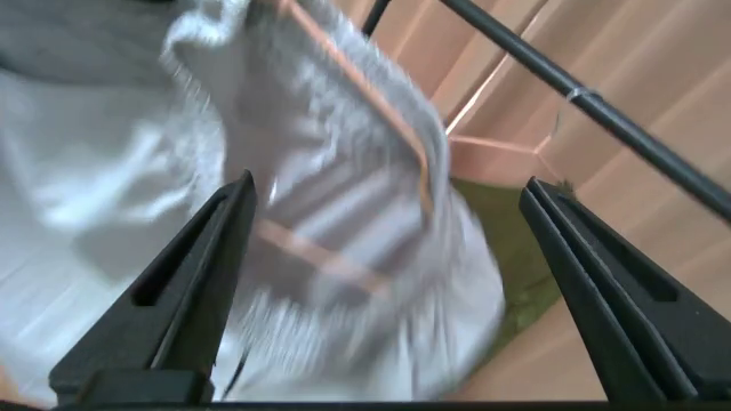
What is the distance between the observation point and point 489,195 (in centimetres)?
50.3

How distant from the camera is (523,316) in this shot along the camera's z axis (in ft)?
2.013
